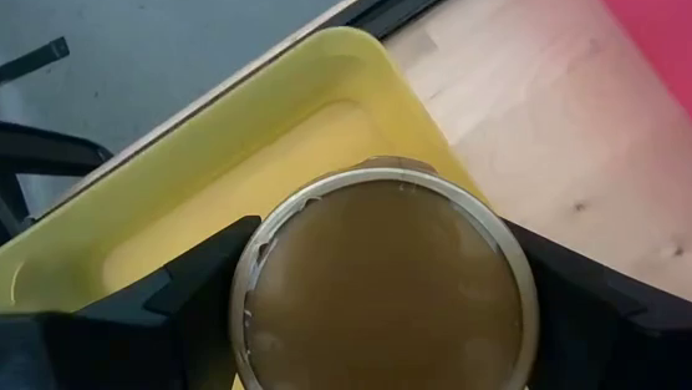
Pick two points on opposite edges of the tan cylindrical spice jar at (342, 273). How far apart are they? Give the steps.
Physical span ≈ 5.7 cm
Opposite edges: (235, 273), (532, 273)
Apparent span = 532 - 235 = 297 px
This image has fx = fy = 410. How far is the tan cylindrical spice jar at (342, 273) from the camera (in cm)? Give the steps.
Depth = focal length * physical span / apparent span = 410 * 5.7 / 297 = 7.9 cm
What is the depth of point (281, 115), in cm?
19.3
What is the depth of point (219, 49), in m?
1.077
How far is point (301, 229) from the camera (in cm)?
7.9
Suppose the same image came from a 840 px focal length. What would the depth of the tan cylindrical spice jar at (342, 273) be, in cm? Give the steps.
Depth = focal length * physical span / apparent span = 840 * 5.7 / 297 = 16.1 cm
